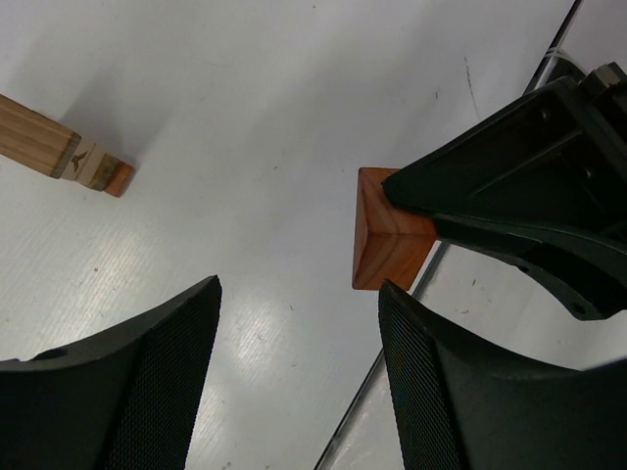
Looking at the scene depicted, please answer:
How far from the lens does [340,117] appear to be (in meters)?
0.386

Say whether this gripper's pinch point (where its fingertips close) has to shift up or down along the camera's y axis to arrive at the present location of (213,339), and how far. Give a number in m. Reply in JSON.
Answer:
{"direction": "down", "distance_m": 0.019}

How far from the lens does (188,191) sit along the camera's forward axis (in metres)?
0.351

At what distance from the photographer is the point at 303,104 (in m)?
0.375

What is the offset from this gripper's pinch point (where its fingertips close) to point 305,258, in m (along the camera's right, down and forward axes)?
(-0.001, 0.004, 0.233)

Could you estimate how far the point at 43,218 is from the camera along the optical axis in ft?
1.054

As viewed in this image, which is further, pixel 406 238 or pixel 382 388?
pixel 382 388

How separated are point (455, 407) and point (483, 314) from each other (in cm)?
41.1

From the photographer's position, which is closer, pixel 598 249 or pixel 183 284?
pixel 598 249

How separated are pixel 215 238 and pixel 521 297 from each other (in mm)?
367

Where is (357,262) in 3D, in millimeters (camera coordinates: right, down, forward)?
(21, 12, 176)

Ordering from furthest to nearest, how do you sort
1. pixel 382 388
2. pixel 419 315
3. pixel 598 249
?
pixel 382 388 > pixel 598 249 > pixel 419 315

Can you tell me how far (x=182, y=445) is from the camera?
0.360 feet

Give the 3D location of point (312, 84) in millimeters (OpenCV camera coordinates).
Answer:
(0, -151, 377)

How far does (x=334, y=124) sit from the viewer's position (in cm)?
38.4

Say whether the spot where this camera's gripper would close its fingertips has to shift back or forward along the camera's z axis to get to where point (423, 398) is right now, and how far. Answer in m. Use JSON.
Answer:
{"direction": "back", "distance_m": 0.064}

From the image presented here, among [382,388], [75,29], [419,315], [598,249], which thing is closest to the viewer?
[419,315]

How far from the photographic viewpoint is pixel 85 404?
0.207 feet

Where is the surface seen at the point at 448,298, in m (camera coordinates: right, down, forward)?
(0.150, 0.067, 0.422)

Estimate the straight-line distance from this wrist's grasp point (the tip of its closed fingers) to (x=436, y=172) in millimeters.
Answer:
76

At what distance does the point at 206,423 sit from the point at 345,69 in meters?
0.374

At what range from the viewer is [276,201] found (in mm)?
372

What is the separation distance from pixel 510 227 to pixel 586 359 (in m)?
0.474

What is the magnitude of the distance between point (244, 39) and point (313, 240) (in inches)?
7.95

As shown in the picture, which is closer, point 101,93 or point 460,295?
point 101,93

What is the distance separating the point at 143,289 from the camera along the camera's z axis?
344mm
